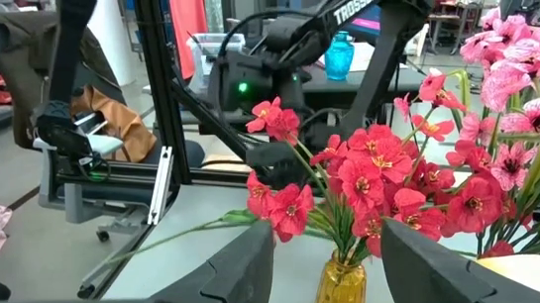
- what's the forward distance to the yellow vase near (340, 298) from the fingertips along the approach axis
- around 8.7 inches
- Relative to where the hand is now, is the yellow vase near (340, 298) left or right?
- right
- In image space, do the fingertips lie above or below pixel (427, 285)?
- above
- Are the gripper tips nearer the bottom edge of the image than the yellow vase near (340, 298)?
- no
